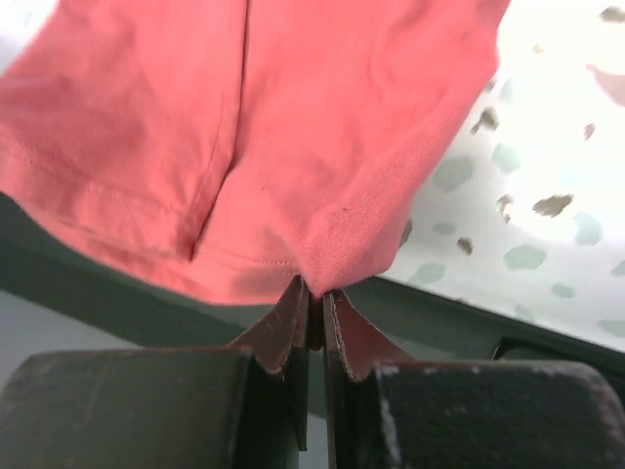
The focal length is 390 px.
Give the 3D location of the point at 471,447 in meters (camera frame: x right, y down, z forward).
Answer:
(0.011, 0.016, 0.029)

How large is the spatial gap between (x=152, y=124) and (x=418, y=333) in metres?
0.188

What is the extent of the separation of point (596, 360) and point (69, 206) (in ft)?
0.936

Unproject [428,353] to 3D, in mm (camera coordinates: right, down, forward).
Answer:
(64, 67, 228)

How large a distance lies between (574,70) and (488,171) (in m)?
0.055

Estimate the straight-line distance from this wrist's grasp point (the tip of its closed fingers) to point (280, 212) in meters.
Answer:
0.033

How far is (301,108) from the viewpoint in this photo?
18.9 centimetres

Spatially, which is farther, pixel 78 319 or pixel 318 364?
pixel 78 319

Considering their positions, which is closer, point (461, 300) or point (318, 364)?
point (461, 300)

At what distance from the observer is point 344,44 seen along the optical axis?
181mm

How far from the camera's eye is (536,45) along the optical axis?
17.0 cm

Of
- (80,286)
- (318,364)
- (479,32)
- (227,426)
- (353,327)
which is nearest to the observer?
(227,426)

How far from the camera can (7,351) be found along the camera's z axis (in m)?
0.333

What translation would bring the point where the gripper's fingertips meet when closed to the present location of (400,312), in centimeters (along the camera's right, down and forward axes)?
(4.9, 2.4, 7.6)

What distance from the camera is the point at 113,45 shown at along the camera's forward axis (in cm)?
20.3

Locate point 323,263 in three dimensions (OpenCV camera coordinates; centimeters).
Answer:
(0.1, 0.8, 13.6)

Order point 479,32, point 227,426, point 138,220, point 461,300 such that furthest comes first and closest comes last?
point 461,300 → point 138,220 → point 479,32 → point 227,426

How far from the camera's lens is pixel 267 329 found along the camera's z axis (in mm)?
92

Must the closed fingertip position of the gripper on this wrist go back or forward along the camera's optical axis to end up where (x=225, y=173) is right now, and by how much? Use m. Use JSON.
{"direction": "forward", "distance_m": 0.046}

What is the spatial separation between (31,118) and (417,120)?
0.182m

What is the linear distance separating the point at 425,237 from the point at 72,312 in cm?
27.0

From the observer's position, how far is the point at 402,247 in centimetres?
21.6

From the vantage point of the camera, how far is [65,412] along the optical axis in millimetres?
31

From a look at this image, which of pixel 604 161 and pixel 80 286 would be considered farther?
pixel 80 286

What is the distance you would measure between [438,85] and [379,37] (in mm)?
36

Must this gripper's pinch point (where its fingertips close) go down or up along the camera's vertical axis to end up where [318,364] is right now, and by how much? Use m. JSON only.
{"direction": "down", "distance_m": 0.063}

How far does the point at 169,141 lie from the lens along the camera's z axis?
19.9 centimetres
